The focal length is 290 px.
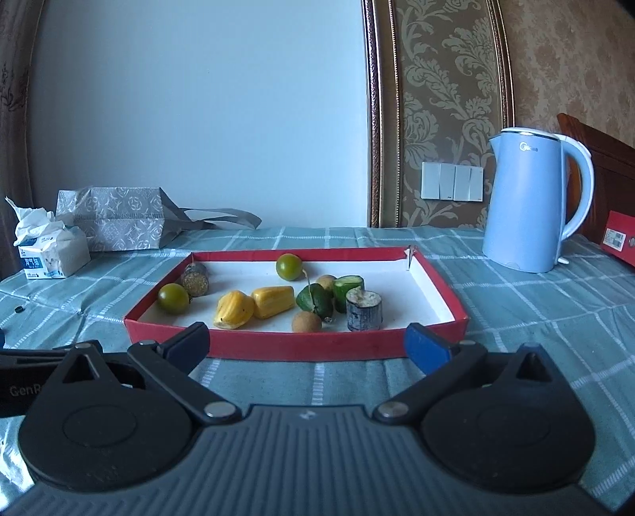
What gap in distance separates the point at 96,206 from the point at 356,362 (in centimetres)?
56.1

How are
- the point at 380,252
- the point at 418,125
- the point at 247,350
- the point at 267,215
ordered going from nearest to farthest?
the point at 247,350 → the point at 380,252 → the point at 418,125 → the point at 267,215

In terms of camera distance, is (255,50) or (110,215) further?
(255,50)

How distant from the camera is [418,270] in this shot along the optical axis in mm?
364

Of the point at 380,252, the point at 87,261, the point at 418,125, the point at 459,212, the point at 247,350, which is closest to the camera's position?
the point at 247,350

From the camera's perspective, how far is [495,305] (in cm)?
30.0

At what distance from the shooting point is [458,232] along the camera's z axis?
56.6cm

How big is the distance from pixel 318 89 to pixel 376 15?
0.822ft

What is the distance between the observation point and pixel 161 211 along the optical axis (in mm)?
500

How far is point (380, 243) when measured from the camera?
0.53 metres

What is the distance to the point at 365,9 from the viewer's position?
0.51 meters

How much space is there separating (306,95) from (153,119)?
445mm

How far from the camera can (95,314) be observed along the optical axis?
295 mm

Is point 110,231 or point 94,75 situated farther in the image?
point 94,75

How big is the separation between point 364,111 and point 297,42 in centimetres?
25.6

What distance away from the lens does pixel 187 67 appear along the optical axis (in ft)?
2.17

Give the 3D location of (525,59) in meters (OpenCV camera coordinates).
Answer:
(0.652, -0.575, 0.553)

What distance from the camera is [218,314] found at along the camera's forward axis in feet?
0.89

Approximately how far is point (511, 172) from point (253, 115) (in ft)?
2.00

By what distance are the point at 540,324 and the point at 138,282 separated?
0.53 m

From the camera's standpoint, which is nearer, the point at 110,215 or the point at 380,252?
the point at 380,252

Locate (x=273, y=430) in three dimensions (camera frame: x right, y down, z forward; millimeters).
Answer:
(-6, 35, 50)

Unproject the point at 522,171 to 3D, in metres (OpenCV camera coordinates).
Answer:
(0.341, -0.129, 0.364)
